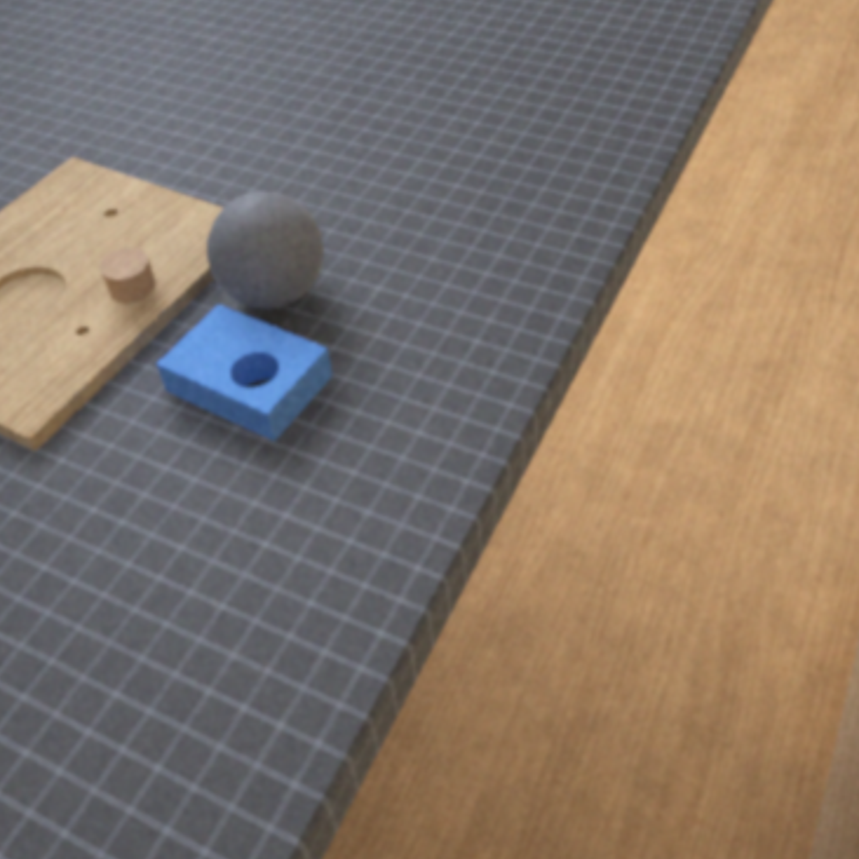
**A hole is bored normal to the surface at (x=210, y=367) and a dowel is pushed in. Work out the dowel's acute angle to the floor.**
90 degrees

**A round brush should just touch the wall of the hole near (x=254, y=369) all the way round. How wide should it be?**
0.022m

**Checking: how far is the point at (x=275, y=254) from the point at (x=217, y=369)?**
0.060m

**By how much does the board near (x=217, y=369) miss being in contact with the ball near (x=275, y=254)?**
0.007m

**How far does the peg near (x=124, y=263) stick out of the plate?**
0.016m

